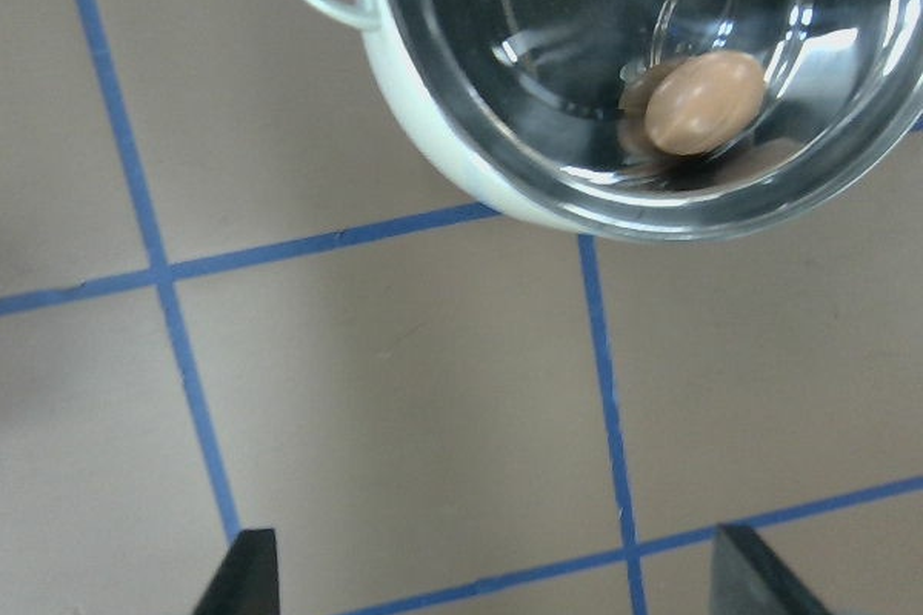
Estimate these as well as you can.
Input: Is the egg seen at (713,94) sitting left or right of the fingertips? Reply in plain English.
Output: Should be right.
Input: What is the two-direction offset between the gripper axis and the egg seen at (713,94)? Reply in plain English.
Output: You'd move 115 millimetres to the right and 129 millimetres up.
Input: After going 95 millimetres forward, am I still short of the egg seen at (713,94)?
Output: yep
